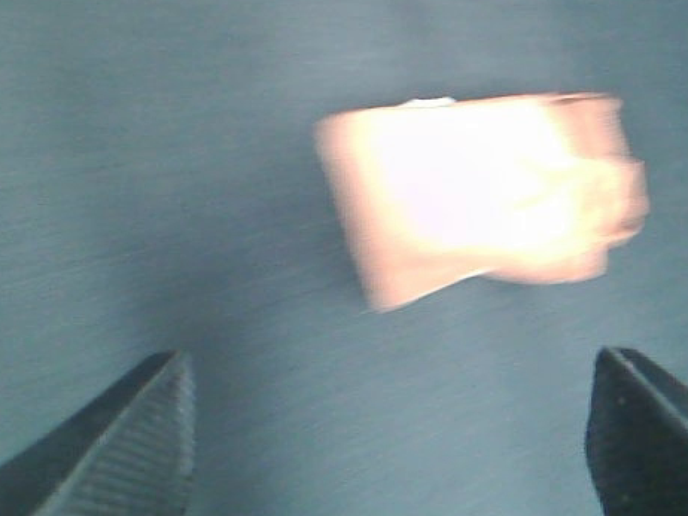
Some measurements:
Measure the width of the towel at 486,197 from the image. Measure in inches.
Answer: 4.4 inches
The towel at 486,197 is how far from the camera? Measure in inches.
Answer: 17.9 inches
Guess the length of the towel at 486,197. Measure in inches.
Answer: 8.1 inches
